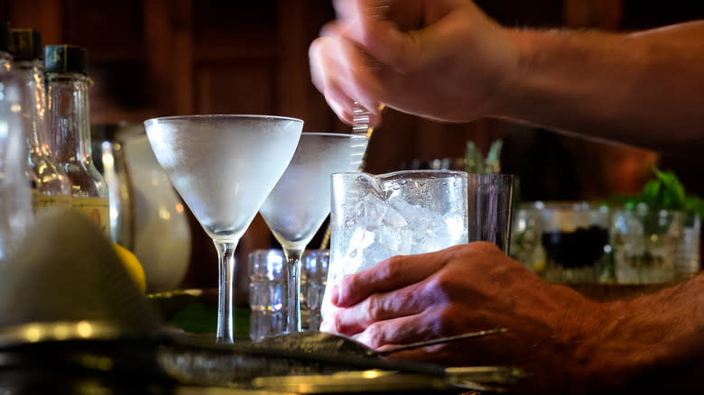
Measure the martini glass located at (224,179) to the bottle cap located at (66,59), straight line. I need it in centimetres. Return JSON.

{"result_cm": 16.1}

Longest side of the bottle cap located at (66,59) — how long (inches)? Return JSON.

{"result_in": 1.2}

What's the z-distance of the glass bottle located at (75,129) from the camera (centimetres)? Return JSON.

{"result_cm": 78.5}

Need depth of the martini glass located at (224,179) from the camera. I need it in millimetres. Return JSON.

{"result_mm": 707}

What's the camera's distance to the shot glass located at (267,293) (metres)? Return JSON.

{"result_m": 0.872}

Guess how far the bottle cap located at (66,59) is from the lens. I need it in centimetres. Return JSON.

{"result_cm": 75.8}

